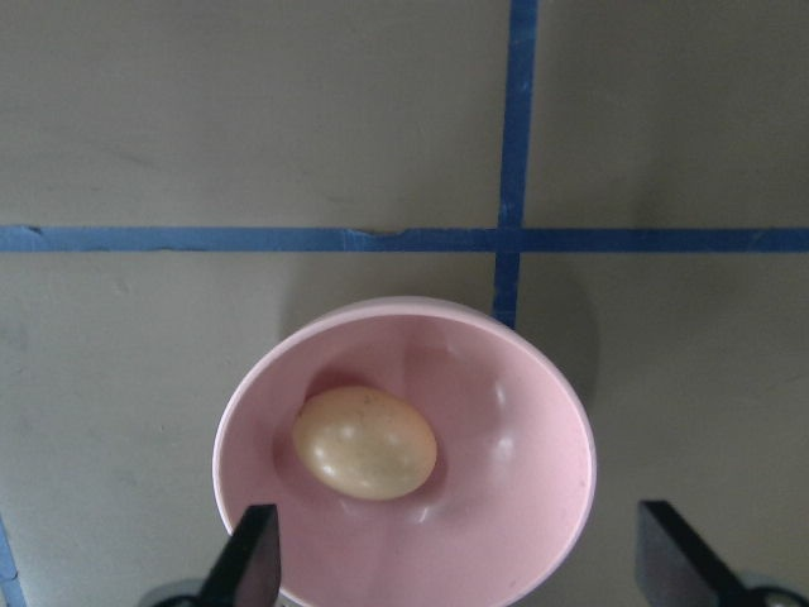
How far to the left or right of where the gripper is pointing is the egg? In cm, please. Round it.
3 centimetres left
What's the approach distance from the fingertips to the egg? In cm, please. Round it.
approx. 6 centimetres
